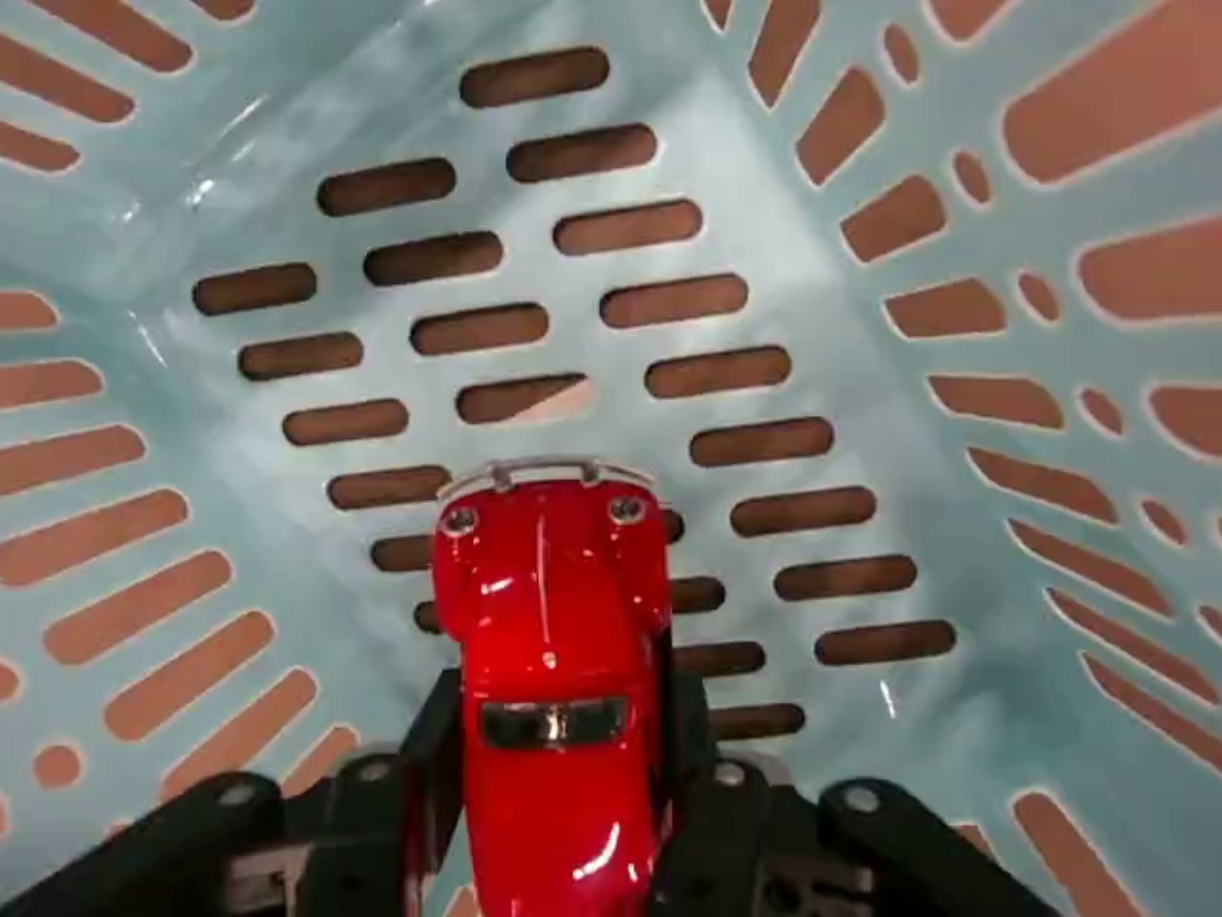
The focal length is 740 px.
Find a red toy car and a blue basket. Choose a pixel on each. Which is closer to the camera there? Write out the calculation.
Red toy car: at (548, 549), depth ≈ 13.2 cm
Blue basket: at (860, 268), depth ≈ 16.7 cm
Depths: 13.2 < 16.7
Closer to the camera: red toy car
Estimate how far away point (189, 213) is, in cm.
19.8
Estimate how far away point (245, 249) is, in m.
0.20
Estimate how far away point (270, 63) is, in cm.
18.1
